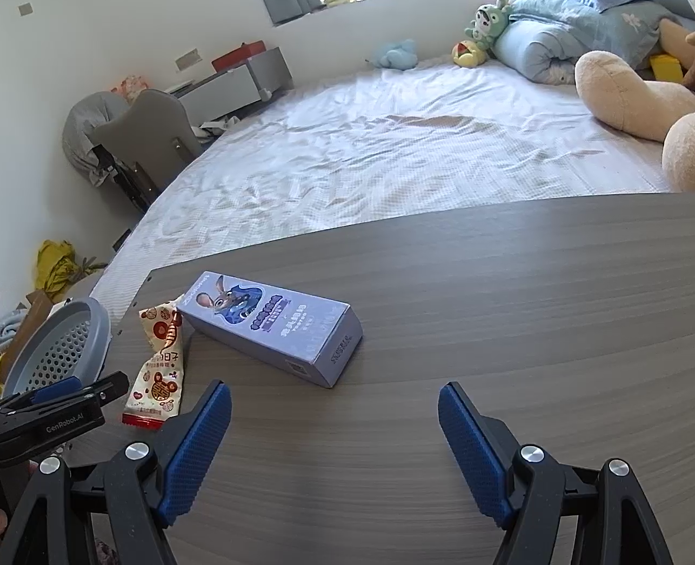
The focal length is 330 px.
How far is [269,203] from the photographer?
61.7 cm

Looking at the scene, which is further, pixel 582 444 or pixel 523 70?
pixel 523 70

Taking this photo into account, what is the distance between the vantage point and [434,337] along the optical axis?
0.643ft

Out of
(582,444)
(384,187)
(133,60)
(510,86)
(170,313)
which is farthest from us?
(133,60)

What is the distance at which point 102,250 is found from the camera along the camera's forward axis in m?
1.405

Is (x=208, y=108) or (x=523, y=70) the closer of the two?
(x=523, y=70)

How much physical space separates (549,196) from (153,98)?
1.315 metres

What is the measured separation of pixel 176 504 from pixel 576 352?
200 mm

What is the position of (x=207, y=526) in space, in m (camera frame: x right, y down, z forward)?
(-0.082, 0.143, 0.144)

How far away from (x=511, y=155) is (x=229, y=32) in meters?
1.664

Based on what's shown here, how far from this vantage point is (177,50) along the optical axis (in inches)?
53.97

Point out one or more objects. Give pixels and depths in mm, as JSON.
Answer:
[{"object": "wrapper", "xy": [162, 364], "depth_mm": 228}, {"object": "box", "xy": [276, 326], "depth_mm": 198}, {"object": "basket", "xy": [60, 348], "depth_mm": 379}]

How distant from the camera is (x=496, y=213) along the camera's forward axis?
25.7 centimetres

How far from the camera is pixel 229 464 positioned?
0.564ft

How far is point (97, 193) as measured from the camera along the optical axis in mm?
1361

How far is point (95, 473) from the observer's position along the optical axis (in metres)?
0.058

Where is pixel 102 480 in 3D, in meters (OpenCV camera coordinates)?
(-0.063, 0.050, 0.056)

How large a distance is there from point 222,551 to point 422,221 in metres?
0.283
